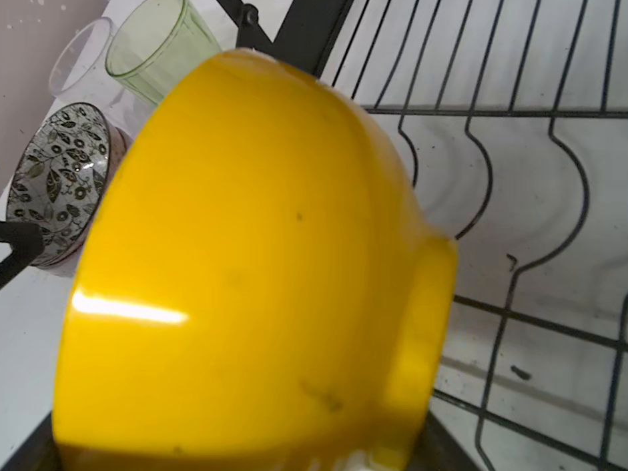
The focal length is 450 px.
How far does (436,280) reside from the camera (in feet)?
0.314

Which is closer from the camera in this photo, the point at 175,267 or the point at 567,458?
the point at 175,267

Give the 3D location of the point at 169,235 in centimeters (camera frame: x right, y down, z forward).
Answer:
(-2.4, 0.0, 7.1)

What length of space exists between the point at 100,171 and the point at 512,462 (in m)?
0.319

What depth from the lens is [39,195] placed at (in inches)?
13.32

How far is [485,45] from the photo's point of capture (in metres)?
0.252

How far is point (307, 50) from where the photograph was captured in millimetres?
287

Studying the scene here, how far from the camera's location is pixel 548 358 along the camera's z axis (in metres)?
0.202

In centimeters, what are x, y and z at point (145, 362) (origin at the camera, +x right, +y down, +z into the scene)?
(-2.7, 1.9, 7.1)

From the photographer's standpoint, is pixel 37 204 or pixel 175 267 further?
pixel 37 204

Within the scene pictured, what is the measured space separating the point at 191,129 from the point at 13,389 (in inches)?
15.46

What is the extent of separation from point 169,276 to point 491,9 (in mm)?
258

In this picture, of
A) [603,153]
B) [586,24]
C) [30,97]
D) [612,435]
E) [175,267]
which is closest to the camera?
[175,267]

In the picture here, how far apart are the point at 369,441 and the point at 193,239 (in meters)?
0.049

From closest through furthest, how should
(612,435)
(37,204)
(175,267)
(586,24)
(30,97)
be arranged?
1. (175,267)
2. (612,435)
3. (586,24)
4. (37,204)
5. (30,97)

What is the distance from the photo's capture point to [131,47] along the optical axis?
13.45 inches

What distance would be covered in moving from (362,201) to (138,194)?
0.041 meters

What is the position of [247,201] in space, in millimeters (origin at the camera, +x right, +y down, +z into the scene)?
(-11, -6, 75)

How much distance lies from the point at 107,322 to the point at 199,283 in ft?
0.052

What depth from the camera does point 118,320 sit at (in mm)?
70

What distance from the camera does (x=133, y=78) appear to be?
0.987 ft

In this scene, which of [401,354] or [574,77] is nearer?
[401,354]

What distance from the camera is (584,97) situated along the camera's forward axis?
219 millimetres
